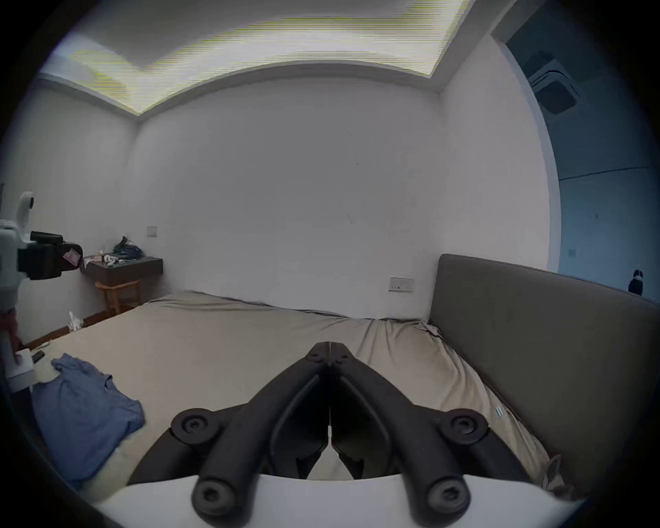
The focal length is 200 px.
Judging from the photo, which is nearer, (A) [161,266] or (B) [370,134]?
(B) [370,134]

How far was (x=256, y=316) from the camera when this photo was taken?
114.1 cm

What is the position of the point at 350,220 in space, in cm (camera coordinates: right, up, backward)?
(13.7, 28.9, -124.5)

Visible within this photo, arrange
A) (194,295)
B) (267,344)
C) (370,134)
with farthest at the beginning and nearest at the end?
(194,295) → (370,134) → (267,344)

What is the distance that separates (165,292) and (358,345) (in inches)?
69.50

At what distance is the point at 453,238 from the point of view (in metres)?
1.123

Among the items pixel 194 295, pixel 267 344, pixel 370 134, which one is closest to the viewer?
pixel 267 344

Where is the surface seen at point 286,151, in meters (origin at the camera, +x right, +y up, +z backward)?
(-0.302, 0.789, -1.202)

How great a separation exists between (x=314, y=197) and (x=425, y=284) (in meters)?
0.970

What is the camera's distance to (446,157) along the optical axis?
114.2cm

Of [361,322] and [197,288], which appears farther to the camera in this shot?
[197,288]

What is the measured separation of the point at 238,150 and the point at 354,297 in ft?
4.564

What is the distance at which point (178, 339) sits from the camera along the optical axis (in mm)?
706

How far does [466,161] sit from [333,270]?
3.758 ft

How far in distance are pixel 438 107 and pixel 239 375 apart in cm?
213.5

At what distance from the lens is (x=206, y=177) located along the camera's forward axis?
124.7cm

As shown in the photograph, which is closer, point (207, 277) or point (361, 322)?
point (361, 322)

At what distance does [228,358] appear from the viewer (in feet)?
2.226

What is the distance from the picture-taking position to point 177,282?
138.0 cm

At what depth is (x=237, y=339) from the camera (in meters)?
0.836

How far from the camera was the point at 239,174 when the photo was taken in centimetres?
123.6

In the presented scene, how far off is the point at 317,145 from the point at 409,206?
75.0 cm

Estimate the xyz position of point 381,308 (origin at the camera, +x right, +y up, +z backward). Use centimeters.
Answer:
(35.9, -30.5, -131.0)
